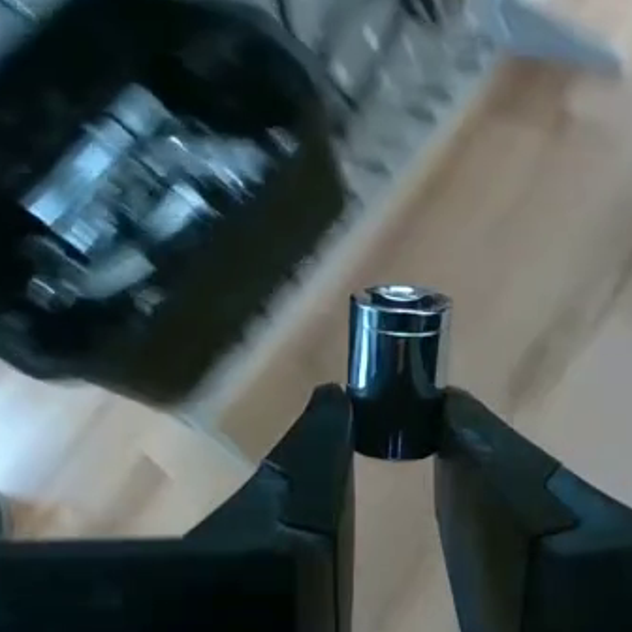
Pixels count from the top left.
Input: Taking the small black bin @ x=110, y=196 as the fixed target, in which direction, right or left, must the small shiny silver socket travel within the frame?
Output: Left.
Input: With the camera as the reference point, is the small black bin @ x=110, y=196 farther or closer than the small shiny silver socket?
Output: Farther.
Input: Hey, can you tell me if the small shiny silver socket is wider than 30 millimetres?
Output: No.
